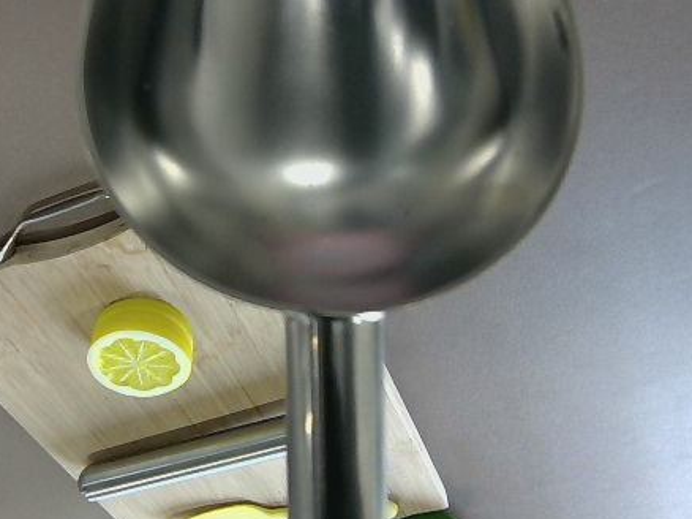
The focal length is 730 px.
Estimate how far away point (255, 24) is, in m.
0.103
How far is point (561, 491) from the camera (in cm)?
55.5
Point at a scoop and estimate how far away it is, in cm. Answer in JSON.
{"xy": [332, 62], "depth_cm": 10.2}
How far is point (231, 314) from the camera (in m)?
0.424
